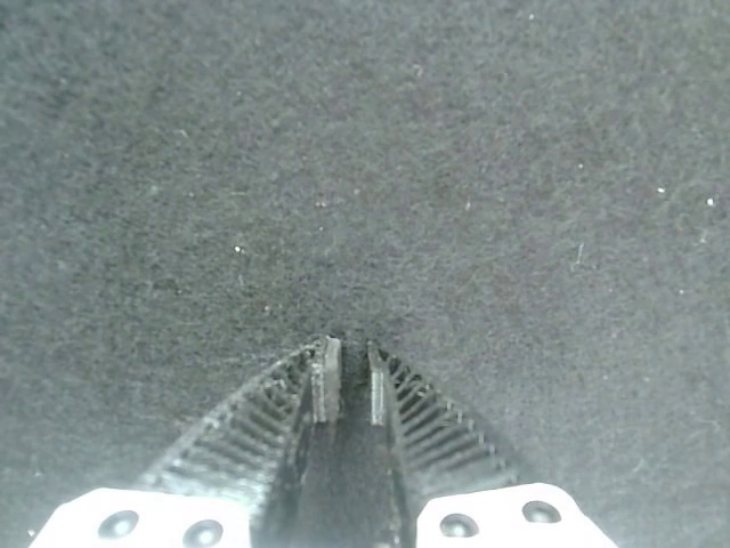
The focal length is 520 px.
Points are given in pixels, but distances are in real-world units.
As the crow flies, pixel (711,521) to pixel (42,275) is 0.216 m.
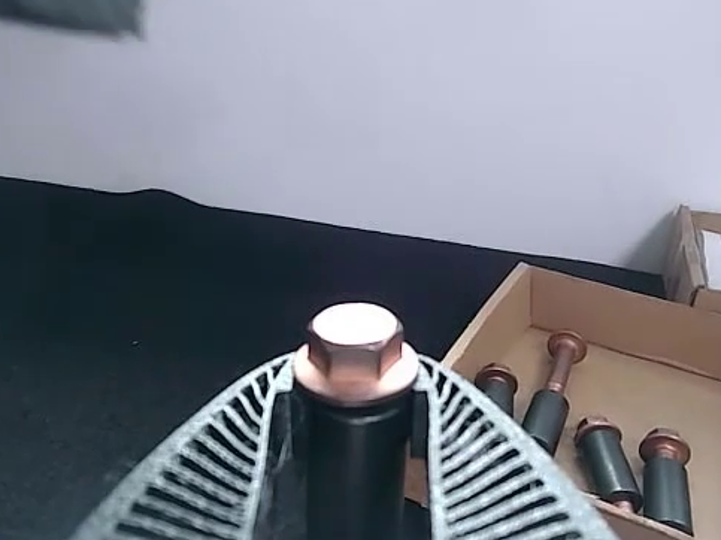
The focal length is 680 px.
As the crow flies, pixel (532,308) to pixel (191,382) is 0.202 m.
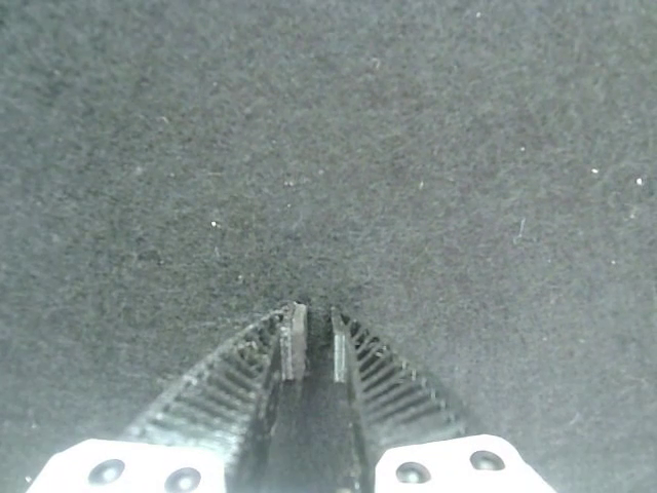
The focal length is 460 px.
As the crow flies, pixel (403,191) to pixel (338,90) is 0.039 m.
